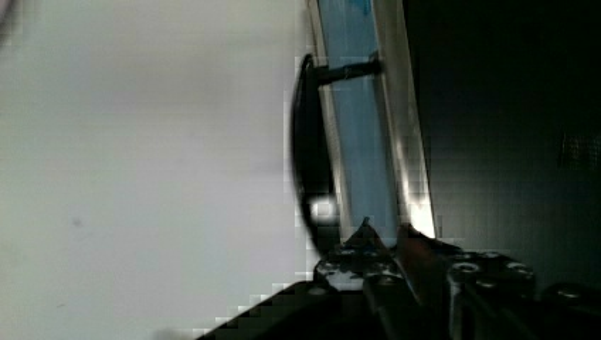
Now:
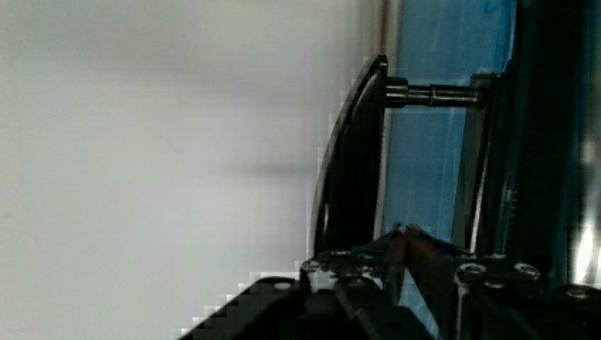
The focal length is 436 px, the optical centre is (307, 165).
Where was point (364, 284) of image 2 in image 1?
on the gripper
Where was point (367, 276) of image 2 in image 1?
on the gripper
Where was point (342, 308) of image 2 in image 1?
on the gripper
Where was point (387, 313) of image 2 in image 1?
on the gripper
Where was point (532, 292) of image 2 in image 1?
on the gripper
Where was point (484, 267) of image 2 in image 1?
on the gripper
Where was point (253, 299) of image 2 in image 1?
on the gripper
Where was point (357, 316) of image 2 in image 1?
on the gripper
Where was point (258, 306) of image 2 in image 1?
on the gripper
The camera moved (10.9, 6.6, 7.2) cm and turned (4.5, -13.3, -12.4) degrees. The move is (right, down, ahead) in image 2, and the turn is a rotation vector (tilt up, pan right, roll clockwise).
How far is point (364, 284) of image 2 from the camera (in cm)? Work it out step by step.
Same point in image 1: it moves with the camera, so can't triangulate
Estimated depth: about 11.1 cm
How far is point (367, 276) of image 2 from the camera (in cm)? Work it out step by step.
Same point in image 1: it moves with the camera, so can't triangulate
Estimated depth: about 11.7 cm
